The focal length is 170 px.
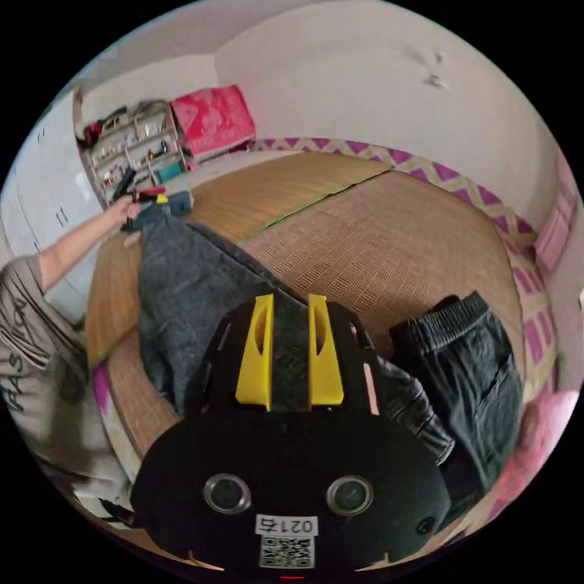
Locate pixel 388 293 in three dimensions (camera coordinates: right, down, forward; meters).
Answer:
(0.212, -0.013, 0.362)

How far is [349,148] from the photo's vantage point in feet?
3.892

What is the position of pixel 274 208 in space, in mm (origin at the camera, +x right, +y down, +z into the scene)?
(-78, -346, 611)

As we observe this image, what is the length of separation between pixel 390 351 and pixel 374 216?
0.498 metres

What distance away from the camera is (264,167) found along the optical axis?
1.062 m

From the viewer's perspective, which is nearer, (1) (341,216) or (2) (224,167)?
(1) (341,216)

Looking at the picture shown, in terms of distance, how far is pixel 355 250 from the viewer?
1.473 ft

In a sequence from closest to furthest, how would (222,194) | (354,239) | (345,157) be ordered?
1. (354,239)
2. (222,194)
3. (345,157)

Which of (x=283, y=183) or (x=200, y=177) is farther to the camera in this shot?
(x=200, y=177)

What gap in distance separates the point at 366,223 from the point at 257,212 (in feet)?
1.298

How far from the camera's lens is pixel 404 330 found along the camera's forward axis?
21.0cm

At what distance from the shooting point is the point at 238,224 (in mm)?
557

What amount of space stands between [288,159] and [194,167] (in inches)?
50.89

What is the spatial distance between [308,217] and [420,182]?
1.079m

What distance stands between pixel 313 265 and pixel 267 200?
44.0cm

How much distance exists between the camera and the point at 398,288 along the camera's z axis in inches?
14.58

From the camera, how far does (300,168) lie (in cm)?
95.9

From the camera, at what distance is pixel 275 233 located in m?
0.508

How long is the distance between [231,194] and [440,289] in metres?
0.949

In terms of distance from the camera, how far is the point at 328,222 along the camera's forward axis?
1.750ft

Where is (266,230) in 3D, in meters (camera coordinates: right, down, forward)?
(-0.090, -0.218, 0.522)

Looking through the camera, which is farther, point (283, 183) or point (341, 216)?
point (283, 183)

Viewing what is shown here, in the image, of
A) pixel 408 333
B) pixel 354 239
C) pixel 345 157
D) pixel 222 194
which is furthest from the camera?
pixel 345 157
